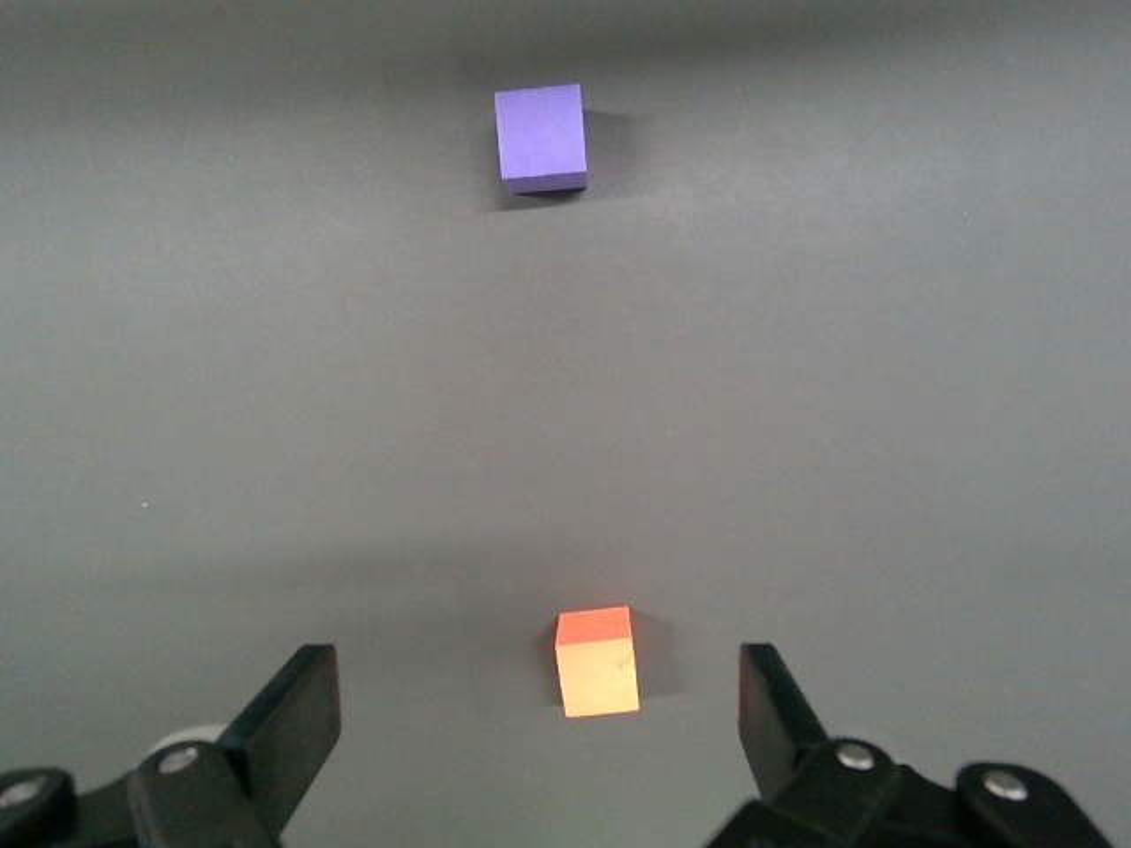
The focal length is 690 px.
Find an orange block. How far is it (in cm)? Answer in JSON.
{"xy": [598, 665], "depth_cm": 54.7}
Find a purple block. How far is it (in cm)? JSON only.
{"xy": [539, 136], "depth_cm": 48.7}
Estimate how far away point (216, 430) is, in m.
0.587
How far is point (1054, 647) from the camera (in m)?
0.587
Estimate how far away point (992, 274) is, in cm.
54.2
